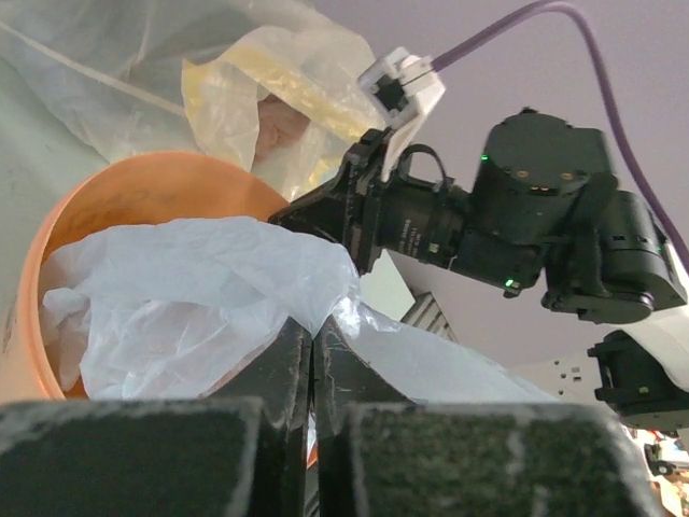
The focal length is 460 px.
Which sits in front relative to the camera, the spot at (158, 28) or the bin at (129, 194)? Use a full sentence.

Between the spot at (158, 28) and the bin at (129, 194), the one that comes first in depth is the bin at (129, 194).

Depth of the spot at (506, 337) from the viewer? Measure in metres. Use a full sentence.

Along the camera's viewing axis, the spot at (506, 337) is 0.935 m out.

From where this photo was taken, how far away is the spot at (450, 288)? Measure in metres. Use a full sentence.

The spot at (450, 288) is at a depth of 0.940 m.

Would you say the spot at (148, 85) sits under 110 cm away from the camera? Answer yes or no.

Yes.

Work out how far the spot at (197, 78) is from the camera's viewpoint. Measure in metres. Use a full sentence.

From where the picture was taken, the spot at (197, 78) is about 0.463 m away.

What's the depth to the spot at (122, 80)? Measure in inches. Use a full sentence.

From the viewpoint of this photo, the spot at (122, 80) is 18.2 in away.

